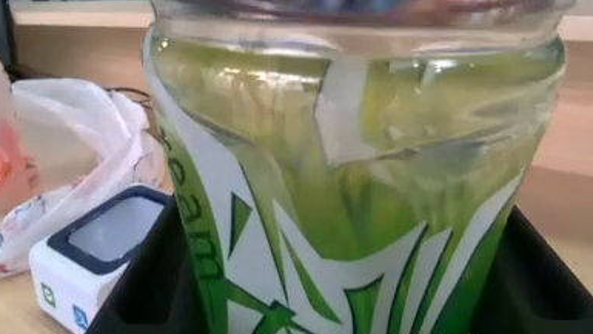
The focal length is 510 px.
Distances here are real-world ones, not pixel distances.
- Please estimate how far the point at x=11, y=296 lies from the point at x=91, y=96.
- Approximately 11.0 inches.
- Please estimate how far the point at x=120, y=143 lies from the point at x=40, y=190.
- Approximately 4.8 inches.
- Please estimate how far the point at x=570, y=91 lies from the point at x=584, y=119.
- Approximately 1.2 inches.
